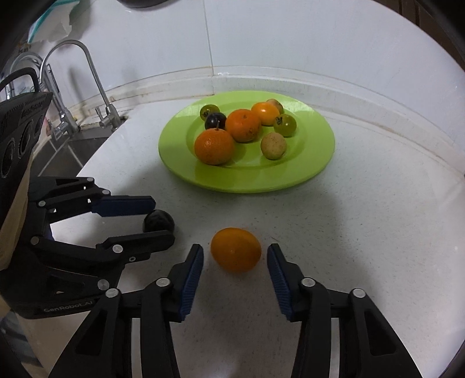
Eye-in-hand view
If the dark plum and the orange at [235, 249] swapped places, would the dark plum end up farther left in the picture? Return JSON.

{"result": "no"}

To shift a digital zoom from framing the dark plum to framing the orange at [235, 249], which horizontal direction must the view pan in the image, left or right? Return JSON.

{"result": "right"}

